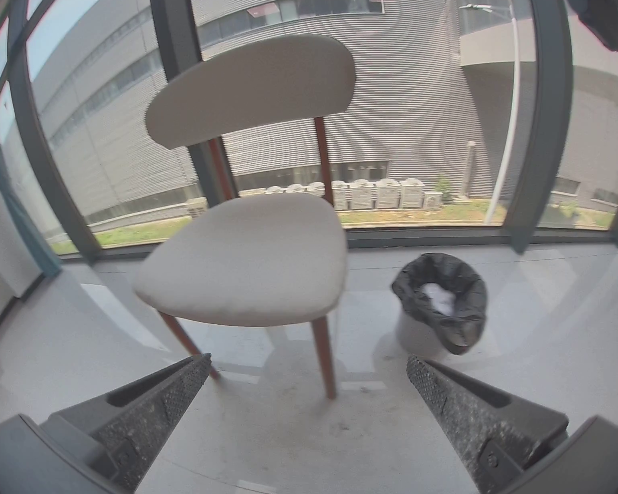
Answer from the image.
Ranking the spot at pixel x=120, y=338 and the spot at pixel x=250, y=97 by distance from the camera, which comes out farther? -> The spot at pixel x=120, y=338.
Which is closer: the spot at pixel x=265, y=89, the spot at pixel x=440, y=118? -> The spot at pixel x=265, y=89.
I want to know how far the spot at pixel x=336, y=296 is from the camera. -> 10.4 in.
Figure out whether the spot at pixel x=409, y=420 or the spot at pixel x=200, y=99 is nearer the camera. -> The spot at pixel x=200, y=99.
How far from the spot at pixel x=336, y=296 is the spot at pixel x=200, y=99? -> 18.1 in.
